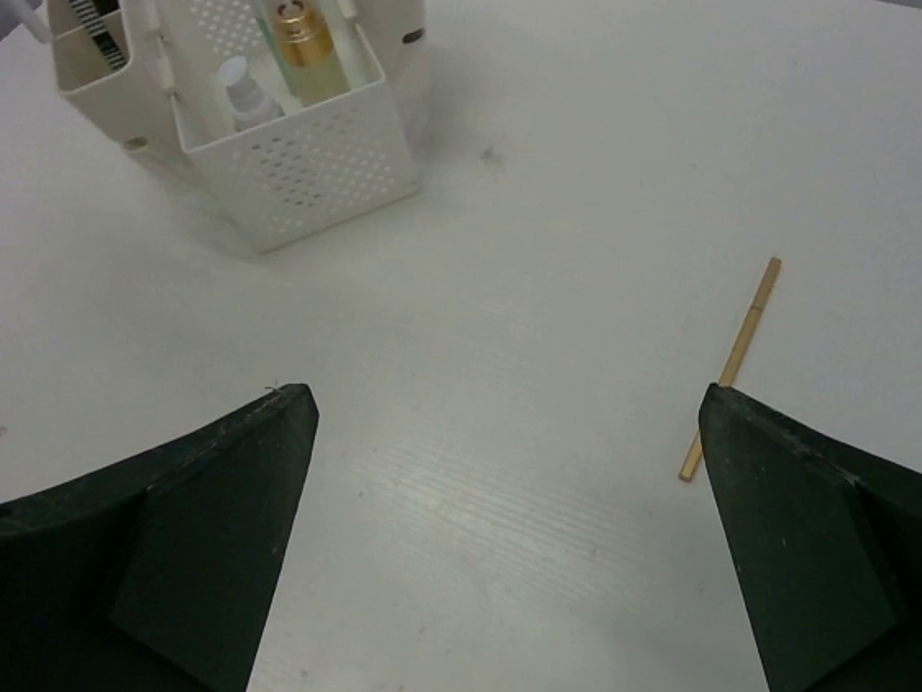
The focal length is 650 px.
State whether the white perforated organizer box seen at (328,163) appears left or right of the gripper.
Left, I think.

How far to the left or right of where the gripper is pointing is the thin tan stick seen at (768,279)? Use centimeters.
Close to 15.9 centimeters right.

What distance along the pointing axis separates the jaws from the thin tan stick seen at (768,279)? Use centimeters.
Looks like 18.9 centimeters.

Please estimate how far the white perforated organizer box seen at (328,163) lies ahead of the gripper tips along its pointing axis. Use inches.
Close to 9.6 inches.

